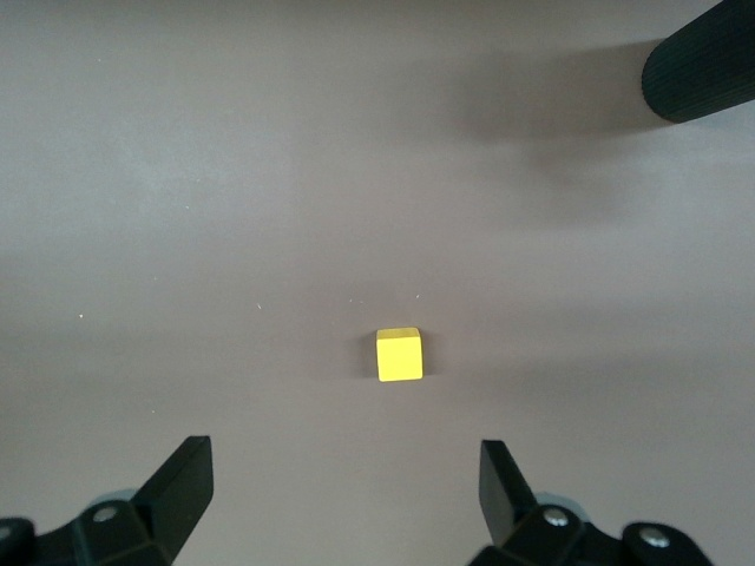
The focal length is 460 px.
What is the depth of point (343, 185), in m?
0.532
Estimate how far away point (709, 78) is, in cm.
40.4
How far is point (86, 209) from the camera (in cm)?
54.0
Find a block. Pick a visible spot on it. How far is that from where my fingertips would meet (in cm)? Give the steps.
Where the fingertips would meet: at (350, 451), depth ≈ 16.4 cm
Block: at (399, 353), depth ≈ 50.6 cm
Forward = object depth − fingertip depth = 50.6 − 16.4 = 34.2 cm
Right of the fingertips ≈ 3.2 cm
Down from the fingertips ≈ 1.6 cm
Total distance = √(forward² + right² + down²) = √(34.2² + 3.2² + 1.6²) = 34.4 cm
